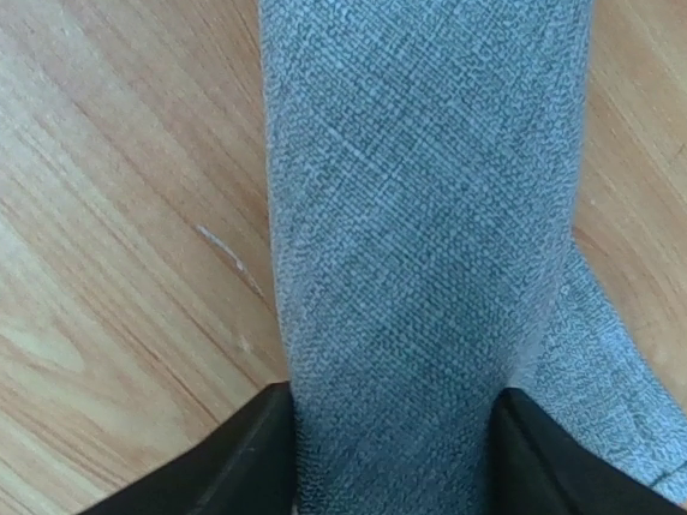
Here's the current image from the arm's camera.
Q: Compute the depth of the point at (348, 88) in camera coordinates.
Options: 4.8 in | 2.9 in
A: 4.8 in
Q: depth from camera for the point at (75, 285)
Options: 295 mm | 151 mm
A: 151 mm
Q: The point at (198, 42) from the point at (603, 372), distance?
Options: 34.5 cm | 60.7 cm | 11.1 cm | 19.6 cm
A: 11.1 cm
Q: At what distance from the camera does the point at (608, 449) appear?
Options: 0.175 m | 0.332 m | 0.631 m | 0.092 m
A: 0.175 m
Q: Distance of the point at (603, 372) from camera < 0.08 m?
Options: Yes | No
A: No
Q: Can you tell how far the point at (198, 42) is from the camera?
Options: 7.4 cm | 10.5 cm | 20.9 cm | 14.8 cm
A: 14.8 cm
